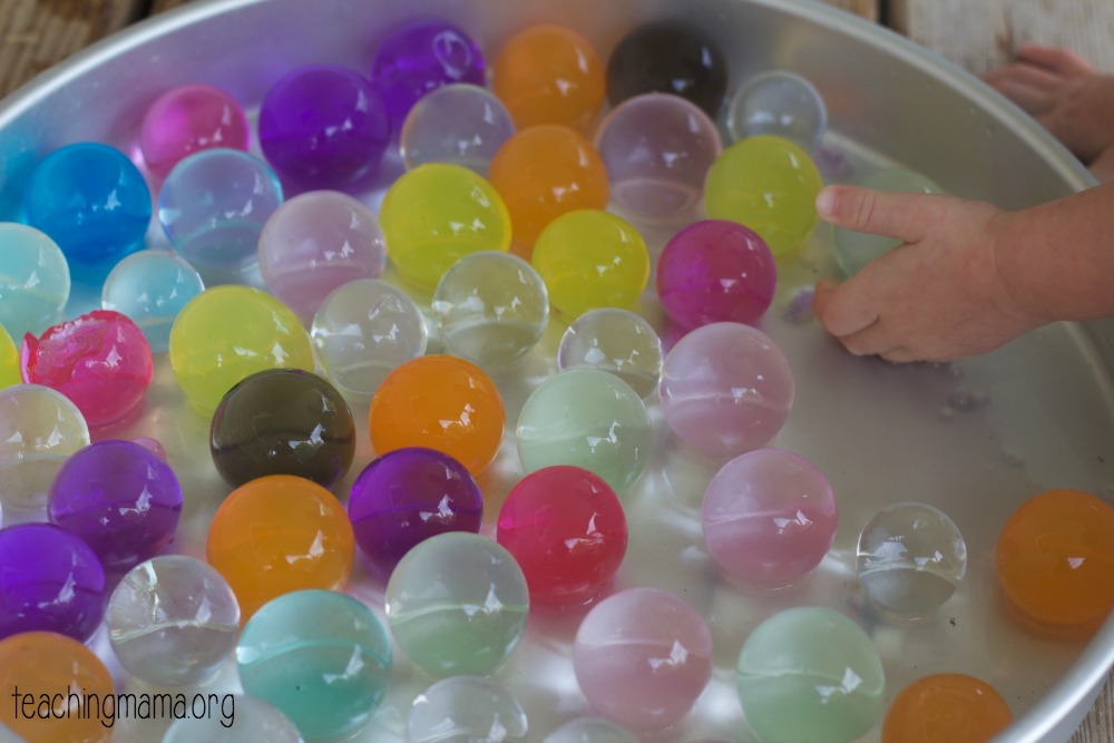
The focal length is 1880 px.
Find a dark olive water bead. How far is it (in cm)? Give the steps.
Position in the image: (283, 429)
Edge pixels: (209, 430), (354, 428)
Size in pixels = √((354 − 209)² + (430 − 428)²) = 145 px
Actual size ≈ 4.6 cm
Distance = focal length × actual size ÷ size in pixels = 1880 × 4.6 ÷ 145 = 59.6 cm
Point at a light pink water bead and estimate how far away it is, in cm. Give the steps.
Position in the image: (643, 657)
Edge pixels: (629, 589), (656, 729)
Size in pixels = √((656 − 629)² + (729 − 589)²) = 143 px
Actual size ≈ 4.2 cm
Distance = focal length × actual size ÷ size in pixels = 1880 × 4.2 ÷ 143 = 55.2 cm
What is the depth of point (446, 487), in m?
0.59
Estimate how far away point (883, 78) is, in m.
0.75
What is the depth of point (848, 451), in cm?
65.0
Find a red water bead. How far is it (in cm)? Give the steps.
Position in the image: (564, 534)
Edge pixels: (549, 467), (579, 604)
Size in pixels = √((579 − 549)² + (604 − 467)²) = 140 px
Actual size ≈ 4.3 cm
Distance = focal length × actual size ÷ size in pixels = 1880 × 4.3 ÷ 140 = 57.7 cm
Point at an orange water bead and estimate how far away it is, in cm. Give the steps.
Position in the image: (280, 540)
Edge pixels: (206, 553), (351, 527)
Size in pixels = √((351 − 206)² + (553 − 527)²) = 147 px
Actual size ≈ 4.5 cm
Distance = focal length × actual size ÷ size in pixels = 1880 × 4.5 ÷ 147 = 57.6 cm
